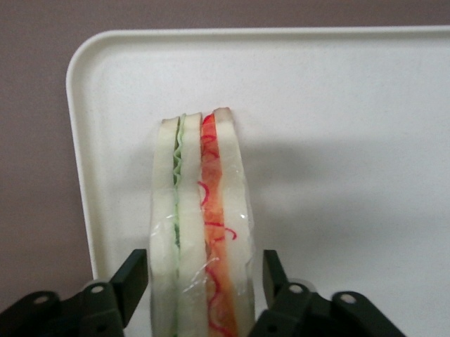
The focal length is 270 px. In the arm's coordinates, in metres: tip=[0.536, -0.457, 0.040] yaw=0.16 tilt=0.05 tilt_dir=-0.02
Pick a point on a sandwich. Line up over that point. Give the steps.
Sandwich: pixel (200, 232)
Spot straight below the gripper: (206, 259)
Offset right in the picture: about -0.001 m
Offset up in the picture: about 0.032 m
Picture right, in the arm's axes = (cos(yaw), sin(yaw)) = (cos(0.16), sin(0.16)) = (0.987, 0.159)
Picture up, in the arm's axes = (-sin(yaw), cos(yaw)) = (-0.159, 0.987)
Move = offset right * picture right + offset up * picture up = -0.001 * (0.987, 0.159) + 0.032 * (-0.159, 0.987) = (-0.006, 0.031) m
New position = tip + move = (0.536, -0.457) + (-0.006, 0.031) = (0.530, -0.426) m
Distance to move = sqrt((-0.006)^2 + 0.031^2) = 0.032 m
Lined up before the move (within 0.02 m)? 0.032 >= 0.02, so no
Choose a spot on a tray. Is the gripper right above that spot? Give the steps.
Tray: pixel (337, 91)
Spot straight below the gripper: (206, 259)
Offset right in the picture: about 0.091 m
Offset up in the picture: about 0.101 m
Picture right, in the arm's axes = (cos(yaw), sin(yaw)) = (cos(0.16), sin(0.16)) = (0.987, 0.159)
Picture up, in the arm's axes = (-sin(yaw), cos(yaw)) = (-0.159, 0.987)
Move = offset right * picture right + offset up * picture up = 0.091 * (0.987, 0.159) + 0.101 * (-0.159, 0.987) = (0.074, 0.114) m
New position = tip + move = (0.536, -0.457) + (0.074, 0.114) = (0.610, -0.343) m
Distance to move = sqrt(0.074^2 + 0.114^2) = 0.136 m
Lined up (within 0.02 m)? 0.136 >= 0.02, so no
